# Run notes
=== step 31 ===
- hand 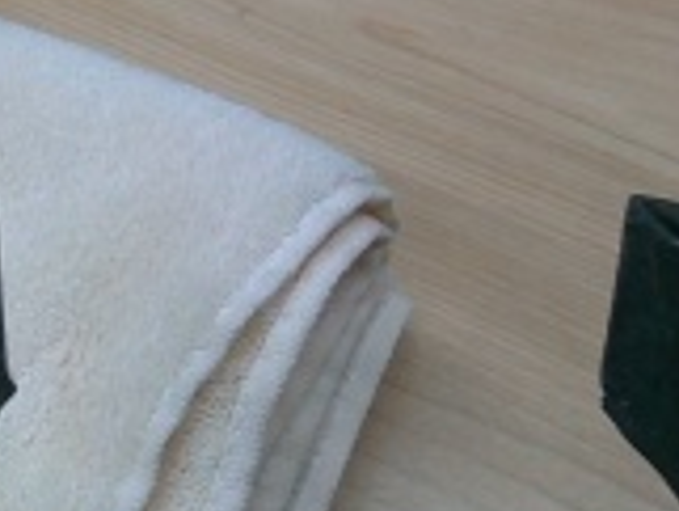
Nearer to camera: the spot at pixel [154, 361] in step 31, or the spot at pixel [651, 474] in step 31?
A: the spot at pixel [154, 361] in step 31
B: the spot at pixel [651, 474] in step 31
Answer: A: the spot at pixel [154, 361] in step 31
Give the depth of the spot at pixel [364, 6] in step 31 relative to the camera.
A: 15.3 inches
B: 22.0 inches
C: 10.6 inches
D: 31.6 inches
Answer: C: 10.6 inches
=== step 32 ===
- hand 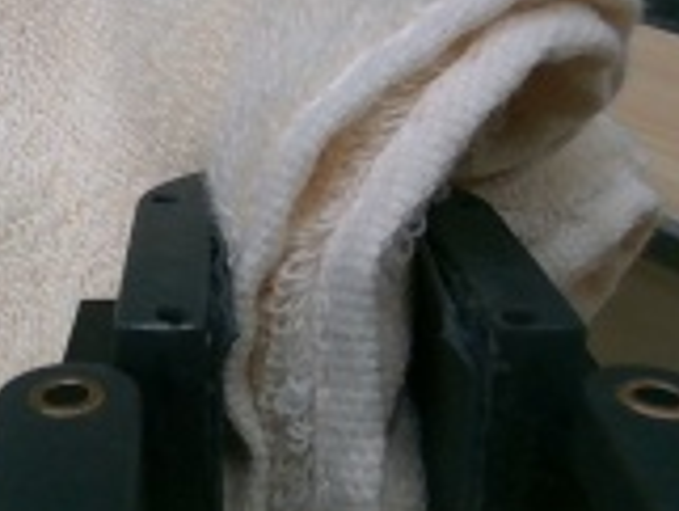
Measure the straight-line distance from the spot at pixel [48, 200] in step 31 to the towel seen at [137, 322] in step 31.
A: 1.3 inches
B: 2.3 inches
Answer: A: 1.3 inches
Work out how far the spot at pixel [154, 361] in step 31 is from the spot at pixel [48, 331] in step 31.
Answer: 0.9 inches
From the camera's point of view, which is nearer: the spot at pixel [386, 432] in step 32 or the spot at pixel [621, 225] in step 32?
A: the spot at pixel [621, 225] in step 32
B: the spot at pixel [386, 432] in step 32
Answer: B: the spot at pixel [386, 432] in step 32
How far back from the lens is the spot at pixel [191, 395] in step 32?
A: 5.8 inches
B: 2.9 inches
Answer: B: 2.9 inches
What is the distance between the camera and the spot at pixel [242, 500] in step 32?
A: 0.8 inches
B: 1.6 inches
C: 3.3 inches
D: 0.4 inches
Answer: C: 3.3 inches
